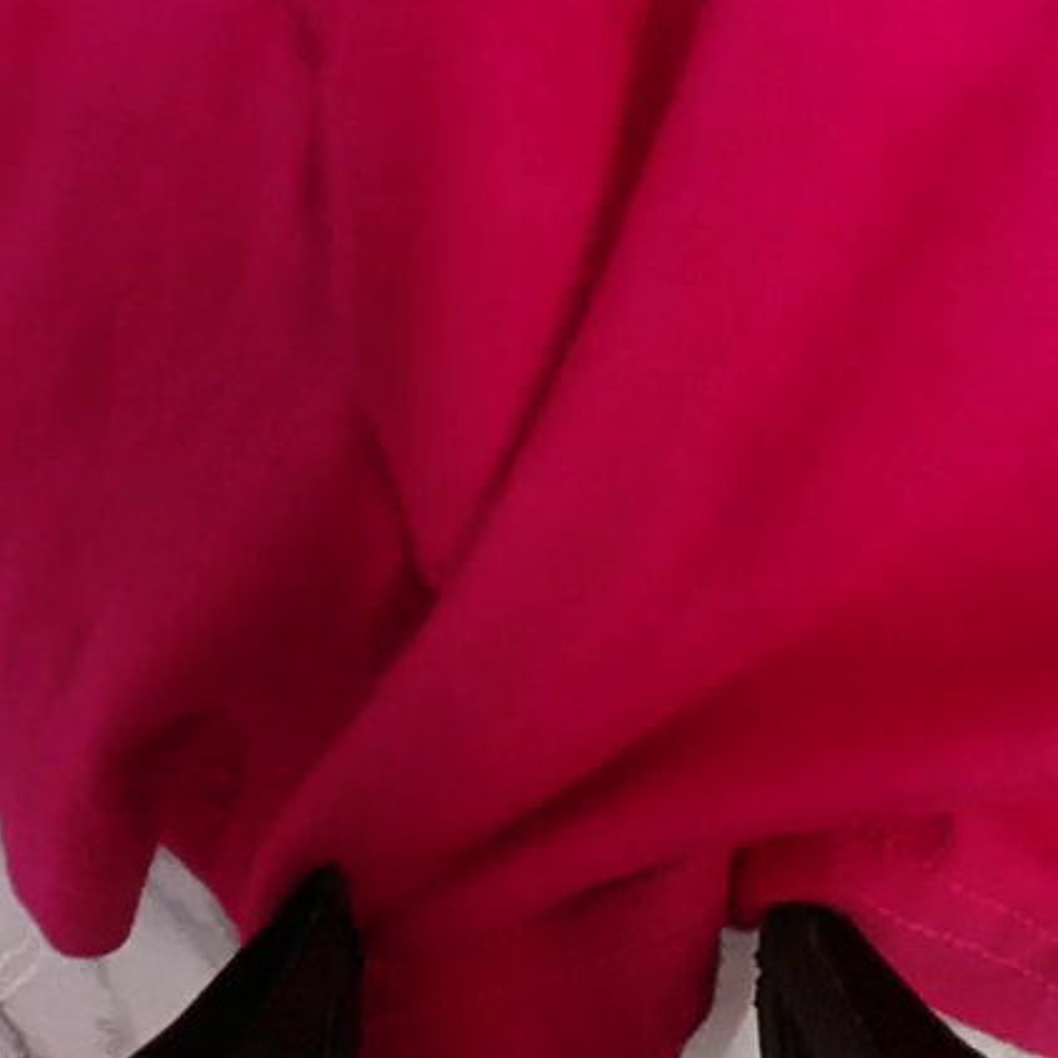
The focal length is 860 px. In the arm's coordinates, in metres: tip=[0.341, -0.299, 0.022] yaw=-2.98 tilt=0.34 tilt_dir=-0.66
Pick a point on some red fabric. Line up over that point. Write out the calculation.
Red fabric: pixel (658, 412)
Going straight down, the gripper lands at: (557, 916)
Gap right in the image ≈ 0.010 m
Gap up in the image ≈ 0.060 m
Image right, in the arm's axes = (cos(yaw), sin(yaw)) = (cos(-2.98), sin(-2.98)) = (-0.987, -0.161)
Image up, in the arm's axes = (-sin(yaw), cos(yaw)) = (0.161, -0.987)
Move = gap right × image right + gap up × image up = 0.010 × (-0.987, -0.161) + 0.060 × (0.161, -0.987) = (0.000, -0.061) m
Target = tip + move = (0.341, -0.299) + (0.000, -0.061) = (0.341, -0.360) m
Length of the move = √(0.000² + (-0.061)²) = 0.061 m
Lined up already (within 0.02 m)? 0.061 ≥ 0.02, so no
